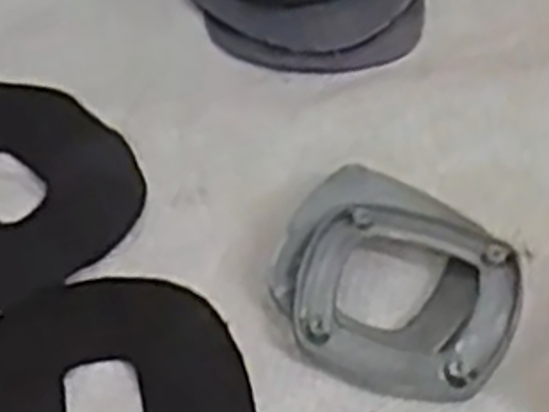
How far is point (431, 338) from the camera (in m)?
0.318
